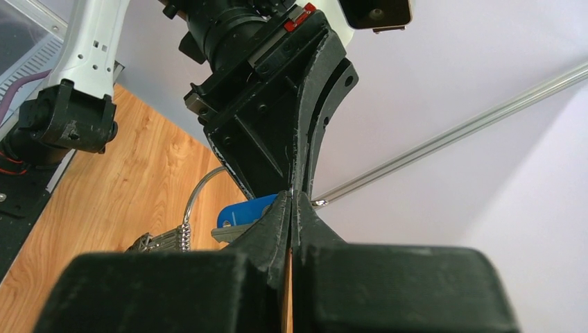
The distance from the camera to the spot at 425,215 is 32.9 inches.
The distance from the camera to the spot at 82,103 is 14.3 inches.
The distance from the camera to the spot at 513,254 is 26.3 inches.
The distance from the camera to the spot at 503,227 is 27.9 inches.
The distance from the camera to the spot at 24,159 is 15.4 inches.
